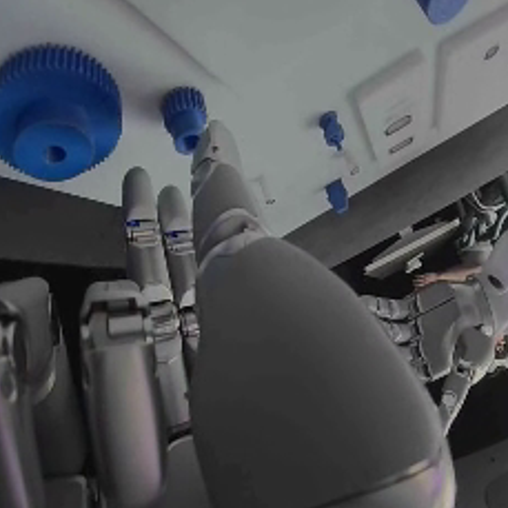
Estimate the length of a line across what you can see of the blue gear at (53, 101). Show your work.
Real size ≈ 4.9 cm
Edge pixels: (53, 45), (53, 180)
Size in the image = 180 - 45 = 135 px
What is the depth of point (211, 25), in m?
0.100
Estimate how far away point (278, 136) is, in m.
0.195
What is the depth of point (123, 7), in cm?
8.9
